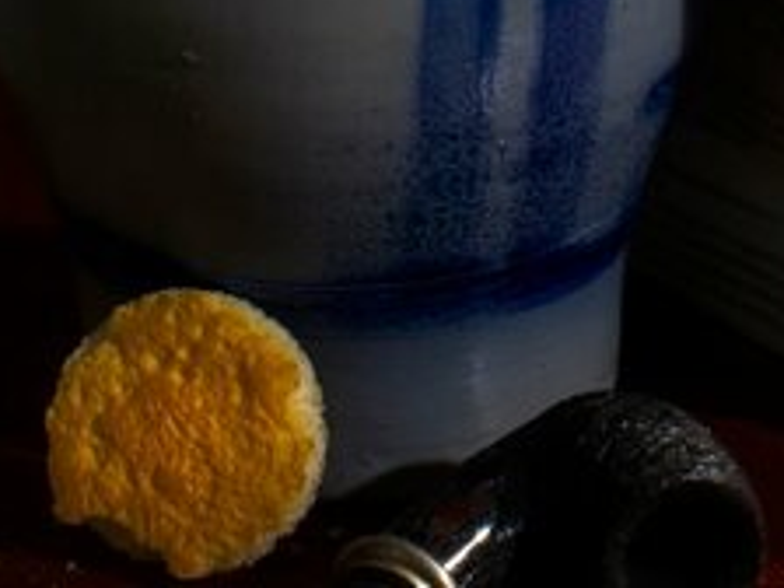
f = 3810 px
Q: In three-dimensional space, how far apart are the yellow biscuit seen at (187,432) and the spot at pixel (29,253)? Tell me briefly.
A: Best guess: 17.5 cm.
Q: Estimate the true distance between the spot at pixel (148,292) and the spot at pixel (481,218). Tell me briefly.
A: Looks like 8.4 cm.
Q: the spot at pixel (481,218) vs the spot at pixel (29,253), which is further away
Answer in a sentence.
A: My answer is the spot at pixel (29,253).
